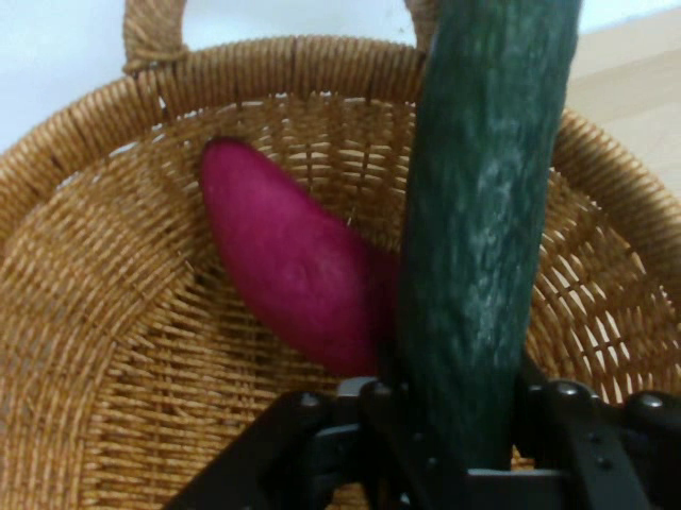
[INFO] the spot at [664, 305] depth (from camera): 19.7 cm
[INFO] distance camera to the spot at [33, 78]: 30.0 cm
[INFO] depth reading for the spot at [453, 338]: 14.3 cm
